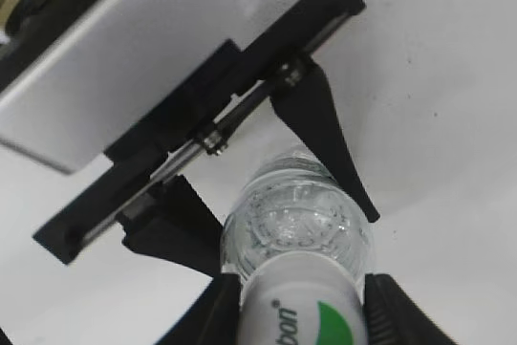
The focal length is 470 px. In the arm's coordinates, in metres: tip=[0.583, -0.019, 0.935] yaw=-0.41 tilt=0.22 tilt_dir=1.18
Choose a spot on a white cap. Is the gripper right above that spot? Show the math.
White cap: at (302, 328)
Spot straight below the gripper: (303, 310)
Error right in the image ≈ 0.000 m
Error up in the image ≈ 0.004 m
Image right, in the arm's axes = (cos(yaw), sin(yaw)) = (cos(-0.41), sin(-0.41)) = (0.917, -0.399)
Image up, in the arm's axes = (-sin(yaw), cos(yaw)) = (0.399, 0.917)
Move = error right × image right + error up × image up = 0.000 × (0.917, -0.399) + 0.004 × (0.399, 0.917) = (0.002, 0.004) m
New position = tip + move = (0.583, -0.019) + (0.002, 0.004) = (0.585, -0.015) m
Distance to move = √(0.002² + 0.004²) = 0.004 m
Lined up (within 0.02 m)? 0.004 < 0.02, so yes
